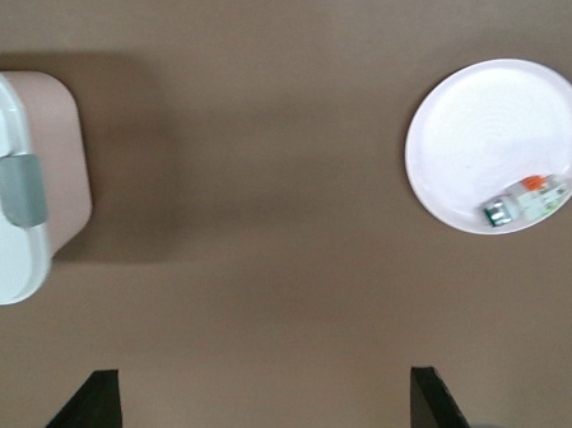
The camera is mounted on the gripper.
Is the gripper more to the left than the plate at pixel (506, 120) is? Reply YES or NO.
YES
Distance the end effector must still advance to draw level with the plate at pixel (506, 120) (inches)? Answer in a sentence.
The forward distance from the fingertips along the gripper's pointing direction to the plate at pixel (506, 120) is 14.1 inches.
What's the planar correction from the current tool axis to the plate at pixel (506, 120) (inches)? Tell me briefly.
Shift 9.1 inches right and 3.9 inches up.
